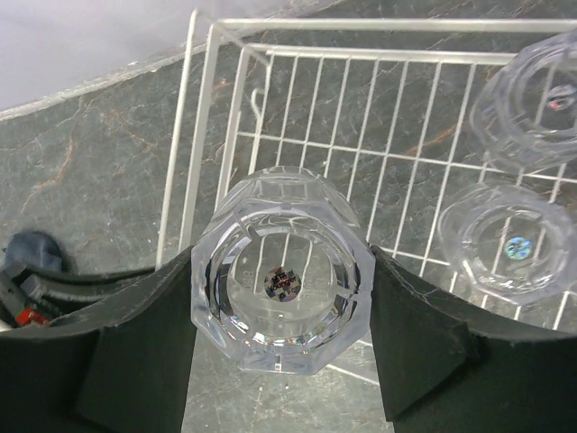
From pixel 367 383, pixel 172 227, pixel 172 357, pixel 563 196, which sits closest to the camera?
pixel 172 357

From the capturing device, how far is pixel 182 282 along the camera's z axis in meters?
0.111

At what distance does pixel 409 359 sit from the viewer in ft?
0.298

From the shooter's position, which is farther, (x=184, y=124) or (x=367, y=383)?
(x=184, y=124)

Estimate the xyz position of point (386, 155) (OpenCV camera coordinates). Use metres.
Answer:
(0.100, -0.063, 0.357)

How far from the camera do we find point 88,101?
51.0 cm

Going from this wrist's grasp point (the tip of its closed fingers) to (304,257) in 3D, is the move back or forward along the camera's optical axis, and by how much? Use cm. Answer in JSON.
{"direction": "back", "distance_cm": 2.8}

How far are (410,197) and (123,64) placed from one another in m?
0.396

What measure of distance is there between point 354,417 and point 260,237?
14.09 inches

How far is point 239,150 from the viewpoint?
1.381ft

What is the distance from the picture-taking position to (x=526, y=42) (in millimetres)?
305

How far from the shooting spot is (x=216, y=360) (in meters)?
0.458

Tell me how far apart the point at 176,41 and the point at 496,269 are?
42.2cm

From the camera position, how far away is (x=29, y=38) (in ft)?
1.311

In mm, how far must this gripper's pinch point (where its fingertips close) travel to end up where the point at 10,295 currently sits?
183

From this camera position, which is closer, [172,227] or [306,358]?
[306,358]

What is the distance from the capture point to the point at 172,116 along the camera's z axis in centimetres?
45.4

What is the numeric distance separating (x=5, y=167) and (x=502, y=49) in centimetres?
73.4

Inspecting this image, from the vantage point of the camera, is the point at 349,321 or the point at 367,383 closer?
the point at 349,321

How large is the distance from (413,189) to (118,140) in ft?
1.309

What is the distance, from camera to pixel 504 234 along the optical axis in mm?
322

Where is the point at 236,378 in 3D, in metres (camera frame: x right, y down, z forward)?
(-0.066, 0.205, 0.448)

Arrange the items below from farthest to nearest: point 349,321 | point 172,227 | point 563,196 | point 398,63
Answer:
1. point 172,227
2. point 398,63
3. point 563,196
4. point 349,321

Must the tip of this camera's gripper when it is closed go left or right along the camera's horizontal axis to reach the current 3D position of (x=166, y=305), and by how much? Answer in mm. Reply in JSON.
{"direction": "left", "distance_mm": 31}

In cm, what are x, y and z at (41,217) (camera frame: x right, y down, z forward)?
(-40.3, 0.0, 57.0)

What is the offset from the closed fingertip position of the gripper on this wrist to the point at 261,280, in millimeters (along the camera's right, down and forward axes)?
(-7, 5, -26)

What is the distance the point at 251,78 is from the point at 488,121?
0.831 ft
